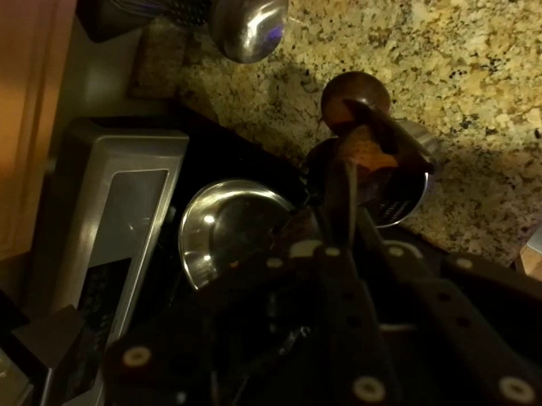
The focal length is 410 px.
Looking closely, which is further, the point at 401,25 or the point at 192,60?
the point at 192,60

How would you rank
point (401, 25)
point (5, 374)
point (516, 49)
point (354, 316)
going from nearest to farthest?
point (354, 316) → point (5, 374) → point (516, 49) → point (401, 25)

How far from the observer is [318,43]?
675 mm

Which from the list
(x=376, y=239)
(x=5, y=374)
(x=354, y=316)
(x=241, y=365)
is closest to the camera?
(x=354, y=316)

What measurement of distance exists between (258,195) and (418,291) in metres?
0.642

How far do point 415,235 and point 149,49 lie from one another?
0.540 metres

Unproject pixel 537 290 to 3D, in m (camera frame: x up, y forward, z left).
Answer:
(-0.023, 0.109, -0.069)

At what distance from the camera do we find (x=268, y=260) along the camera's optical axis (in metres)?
0.121

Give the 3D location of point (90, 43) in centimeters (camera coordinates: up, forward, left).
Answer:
(23.9, 61.9, 27.0)

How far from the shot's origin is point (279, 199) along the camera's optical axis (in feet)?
2.358

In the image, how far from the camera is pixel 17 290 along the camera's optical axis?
2.230ft

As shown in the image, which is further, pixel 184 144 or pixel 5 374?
pixel 184 144

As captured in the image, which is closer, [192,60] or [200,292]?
[200,292]

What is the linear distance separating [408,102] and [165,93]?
448 mm

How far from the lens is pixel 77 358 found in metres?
0.249

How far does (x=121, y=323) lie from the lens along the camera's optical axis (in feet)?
2.641

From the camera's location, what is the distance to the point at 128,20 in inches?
23.03

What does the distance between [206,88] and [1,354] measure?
65.1cm

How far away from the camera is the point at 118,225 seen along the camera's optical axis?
2.110 ft

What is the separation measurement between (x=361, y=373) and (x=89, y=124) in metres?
0.565

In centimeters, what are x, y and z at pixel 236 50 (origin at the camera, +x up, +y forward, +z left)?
(18.2, 49.3, 4.1)

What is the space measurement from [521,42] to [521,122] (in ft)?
0.339

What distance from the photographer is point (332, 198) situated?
15.7cm
